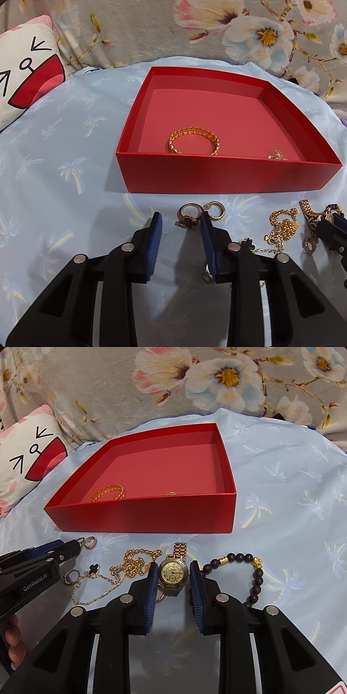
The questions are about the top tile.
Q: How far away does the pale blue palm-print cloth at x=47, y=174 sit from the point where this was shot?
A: 6.0in
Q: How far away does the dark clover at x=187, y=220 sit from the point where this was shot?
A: 4.9in
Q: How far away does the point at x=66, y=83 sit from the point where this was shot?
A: 11.8in
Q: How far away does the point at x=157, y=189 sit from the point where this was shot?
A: 5.5in
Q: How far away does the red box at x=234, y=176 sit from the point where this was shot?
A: 5.0in
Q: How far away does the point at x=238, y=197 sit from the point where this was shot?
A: 5.7in
